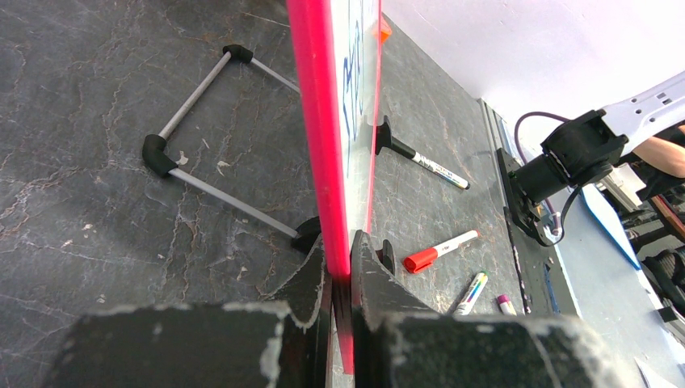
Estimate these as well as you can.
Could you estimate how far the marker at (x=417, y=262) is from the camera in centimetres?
about 28.0 centimetres

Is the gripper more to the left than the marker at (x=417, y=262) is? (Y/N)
Y

